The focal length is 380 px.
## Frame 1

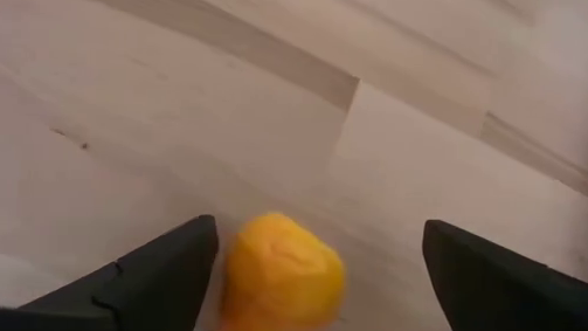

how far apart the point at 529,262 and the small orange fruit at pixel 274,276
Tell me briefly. approx 54 mm
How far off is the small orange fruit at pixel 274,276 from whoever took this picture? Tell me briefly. 87 mm or so.
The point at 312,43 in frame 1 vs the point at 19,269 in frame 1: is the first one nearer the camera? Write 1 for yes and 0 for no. 0
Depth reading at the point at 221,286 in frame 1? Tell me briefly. Its depth is about 107 mm.
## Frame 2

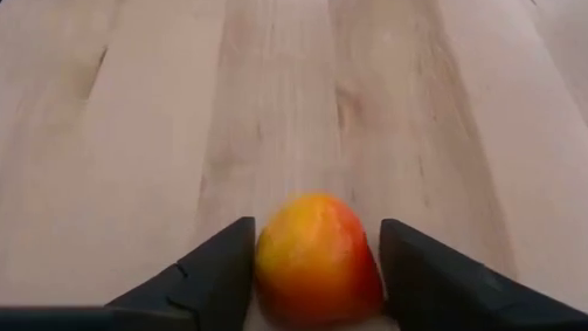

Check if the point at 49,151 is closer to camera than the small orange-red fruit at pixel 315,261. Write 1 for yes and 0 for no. 0
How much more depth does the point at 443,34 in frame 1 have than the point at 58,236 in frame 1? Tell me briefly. Close to 39 mm.
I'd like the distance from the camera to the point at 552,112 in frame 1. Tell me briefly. 144 mm or so.
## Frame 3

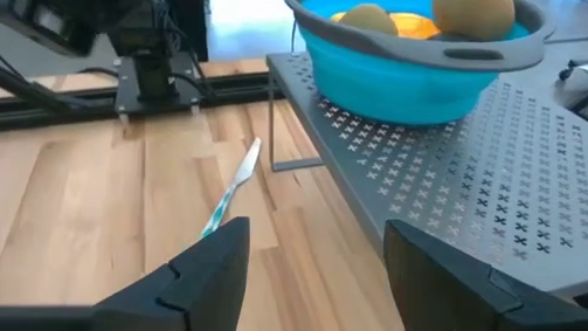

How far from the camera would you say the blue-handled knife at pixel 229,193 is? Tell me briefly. About 451 mm from the camera.
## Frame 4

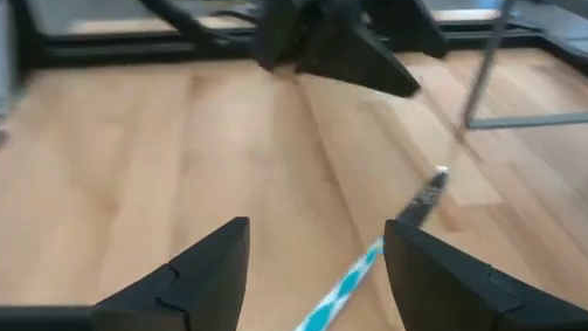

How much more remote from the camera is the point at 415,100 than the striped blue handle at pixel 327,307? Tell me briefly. About 214 mm further away.
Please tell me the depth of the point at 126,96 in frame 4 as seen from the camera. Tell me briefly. About 455 mm.
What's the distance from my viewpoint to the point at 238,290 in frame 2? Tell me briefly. About 83 mm from the camera.
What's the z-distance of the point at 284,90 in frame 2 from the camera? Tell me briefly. Maybe 145 mm.
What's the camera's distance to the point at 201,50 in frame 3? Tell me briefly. I'd estimate 936 mm.
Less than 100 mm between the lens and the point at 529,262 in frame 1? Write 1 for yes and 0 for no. 1
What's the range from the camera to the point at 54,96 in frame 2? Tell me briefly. About 142 mm.
